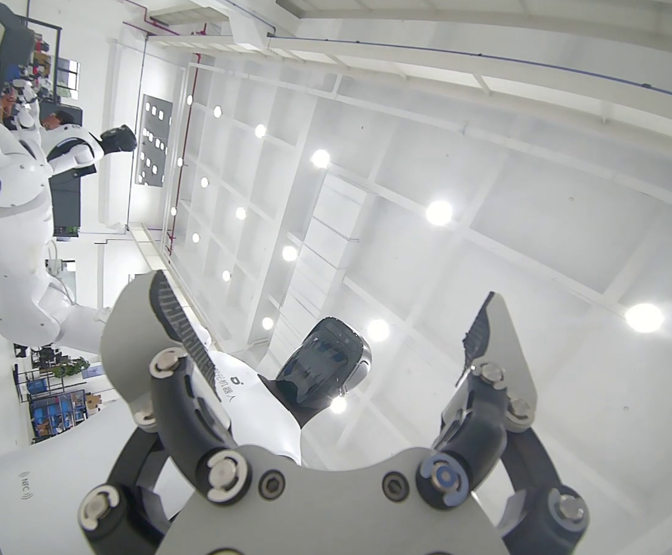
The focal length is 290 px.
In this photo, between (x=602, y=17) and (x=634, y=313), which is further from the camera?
(x=634, y=313)

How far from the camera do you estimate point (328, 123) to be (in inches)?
368.55

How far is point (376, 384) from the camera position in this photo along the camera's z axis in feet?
29.117

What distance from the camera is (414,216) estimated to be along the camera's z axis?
8179 mm

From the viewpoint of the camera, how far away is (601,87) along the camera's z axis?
3774 millimetres

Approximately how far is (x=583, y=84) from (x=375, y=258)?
595.4 cm

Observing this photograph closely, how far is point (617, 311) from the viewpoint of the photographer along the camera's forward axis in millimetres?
5695

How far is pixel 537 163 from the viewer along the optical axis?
20.572 ft

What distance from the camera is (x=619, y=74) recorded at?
4.278m

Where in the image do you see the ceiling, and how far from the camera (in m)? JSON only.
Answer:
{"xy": [324, 295], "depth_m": 9.294}

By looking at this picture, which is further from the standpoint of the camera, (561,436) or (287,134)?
(287,134)

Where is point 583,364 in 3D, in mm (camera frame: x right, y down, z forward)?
(5376, 1872, 6087)

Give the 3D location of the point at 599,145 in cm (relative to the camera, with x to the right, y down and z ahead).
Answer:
(512.3, -258.7, 543.1)

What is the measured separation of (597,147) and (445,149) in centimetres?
311.5

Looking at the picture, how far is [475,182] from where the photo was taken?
279.75 inches

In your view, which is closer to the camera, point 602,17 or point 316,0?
point 602,17

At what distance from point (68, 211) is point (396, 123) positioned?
318.28 inches

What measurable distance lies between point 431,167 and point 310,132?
3.969 meters
